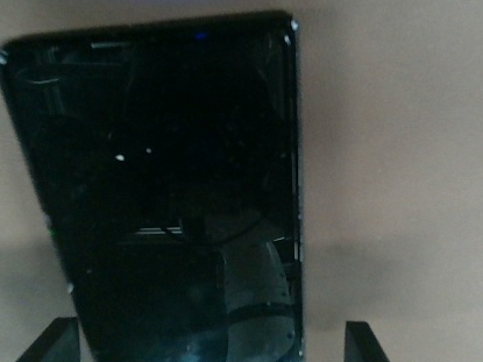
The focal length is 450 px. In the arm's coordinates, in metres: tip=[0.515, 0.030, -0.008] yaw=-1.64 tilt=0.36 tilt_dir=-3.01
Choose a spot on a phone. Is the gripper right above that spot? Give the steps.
Phone: at (158, 129)
Going straight down, the gripper lands at: (216, 331)
Gap right in the picture ≈ -0.011 m
Gap up in the picture ≈ 0.085 m
Picture right, in the arm's axes = (cos(yaw), sin(yaw)) = (cos(-1.64), sin(-1.64)) = (-0.069, -0.998)
Picture up, in the arm's axes = (-sin(yaw), cos(yaw)) = (0.998, -0.069)
Move = gap right × picture right + gap up × picture up = -0.011 × (-0.069, -0.998) + 0.085 × (0.998, -0.069) = (0.086, 0.005) m
Target = tip + move = (0.515, 0.030) + (0.086, 0.005) = (0.601, 0.035) m
Length of the move = √(0.086² + 0.005²) = 0.086 m
Lined up (within 0.02 m)? 0.086 ≥ 0.02, so no
